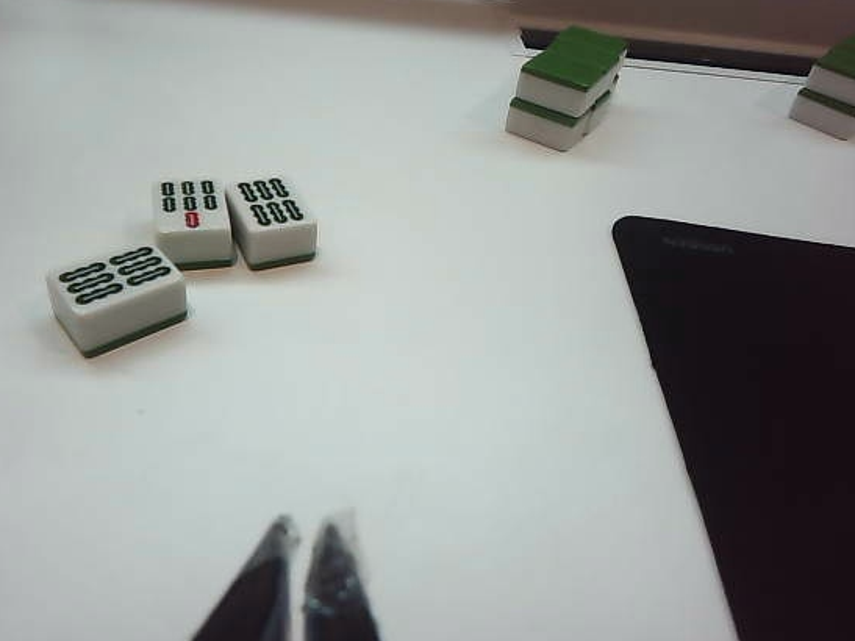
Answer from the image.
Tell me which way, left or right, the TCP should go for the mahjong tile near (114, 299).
Left.
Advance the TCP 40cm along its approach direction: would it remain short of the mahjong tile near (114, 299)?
No.
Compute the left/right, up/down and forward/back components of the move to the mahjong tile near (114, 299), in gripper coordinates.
Left: 9.2cm, then down: 6.4cm, then forward: 17.0cm.
